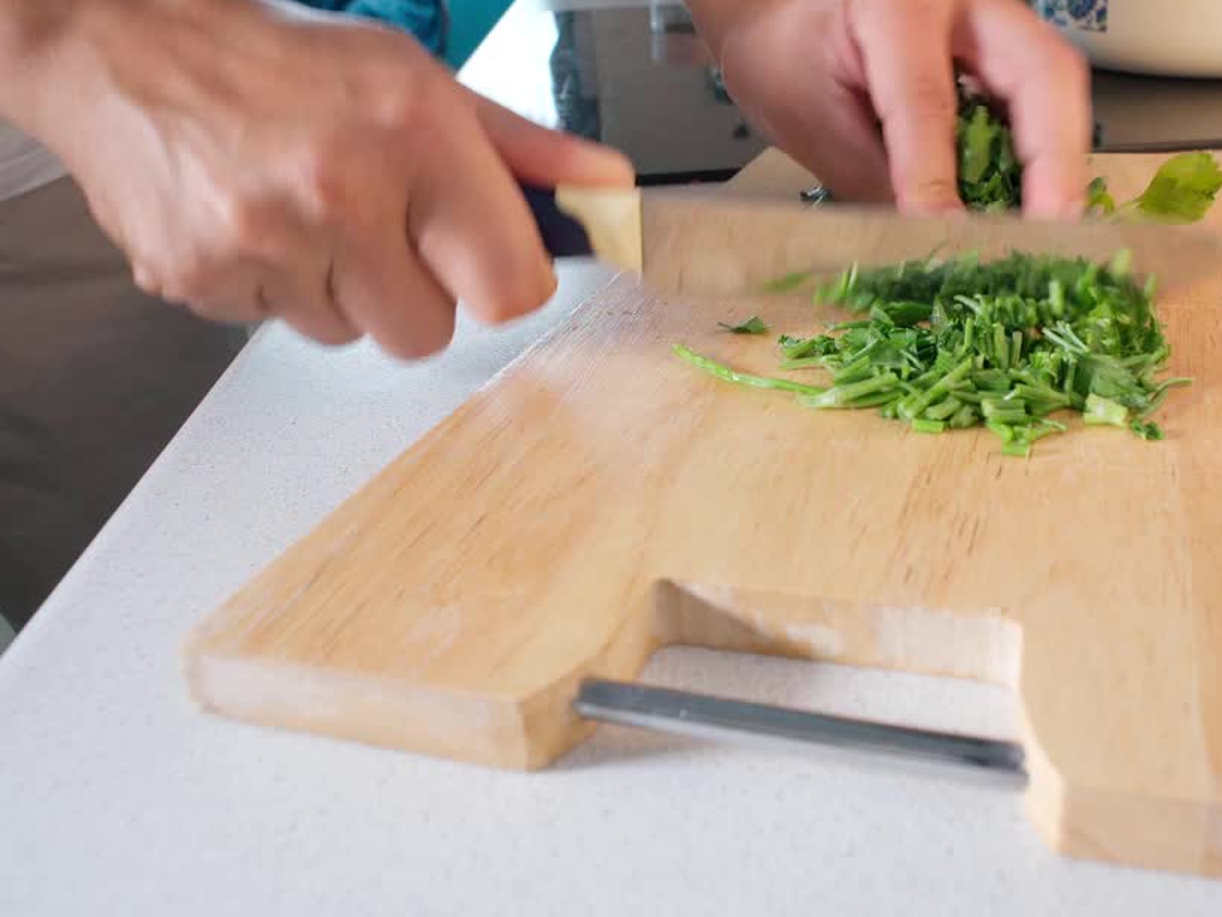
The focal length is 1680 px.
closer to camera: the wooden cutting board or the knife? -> the wooden cutting board
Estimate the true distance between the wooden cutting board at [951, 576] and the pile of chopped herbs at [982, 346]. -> 4 in
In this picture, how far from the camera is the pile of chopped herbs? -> 17 in
